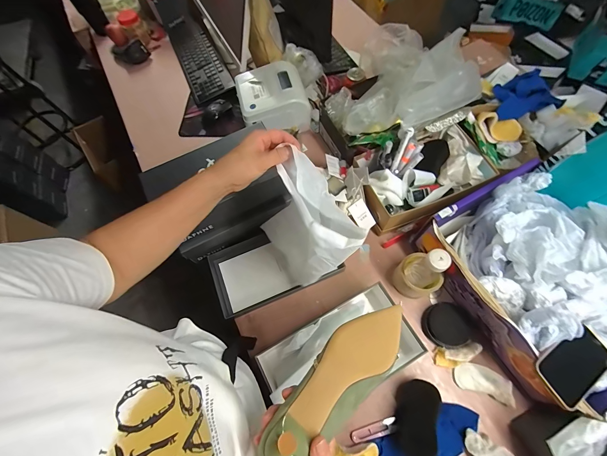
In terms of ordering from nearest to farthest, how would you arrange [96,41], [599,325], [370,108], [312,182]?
[312,182], [599,325], [370,108], [96,41]

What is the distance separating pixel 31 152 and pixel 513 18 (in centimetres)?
302.0

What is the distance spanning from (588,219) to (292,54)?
34.16 inches

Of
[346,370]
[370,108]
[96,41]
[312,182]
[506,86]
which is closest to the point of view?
[346,370]

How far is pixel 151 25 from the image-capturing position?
1.019m

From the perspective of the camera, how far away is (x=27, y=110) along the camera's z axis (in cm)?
141.1

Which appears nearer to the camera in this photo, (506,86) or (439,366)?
(439,366)

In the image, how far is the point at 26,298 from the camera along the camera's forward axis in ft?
0.660

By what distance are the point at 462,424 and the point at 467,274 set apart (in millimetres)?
294

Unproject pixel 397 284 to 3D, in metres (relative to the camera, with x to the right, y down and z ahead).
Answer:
(0.211, 0.128, 0.603)

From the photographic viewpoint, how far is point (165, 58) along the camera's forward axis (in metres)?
1.034

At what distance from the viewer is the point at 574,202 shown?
1.782 feet

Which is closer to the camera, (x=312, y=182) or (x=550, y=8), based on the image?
(x=312, y=182)

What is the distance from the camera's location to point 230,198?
1.832 feet

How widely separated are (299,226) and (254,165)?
282mm

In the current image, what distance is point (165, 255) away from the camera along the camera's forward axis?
1.292 feet

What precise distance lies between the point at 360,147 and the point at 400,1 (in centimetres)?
142.0

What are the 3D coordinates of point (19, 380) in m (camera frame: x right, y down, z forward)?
(-0.181, 0.097, 0.170)

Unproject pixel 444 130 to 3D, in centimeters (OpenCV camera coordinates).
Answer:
(37.8, -26.3, 72.0)

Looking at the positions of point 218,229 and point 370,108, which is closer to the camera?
point 218,229

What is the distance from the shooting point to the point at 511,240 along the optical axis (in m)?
0.519

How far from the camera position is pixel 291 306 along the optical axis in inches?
25.60

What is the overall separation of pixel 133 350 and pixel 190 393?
2.97 inches
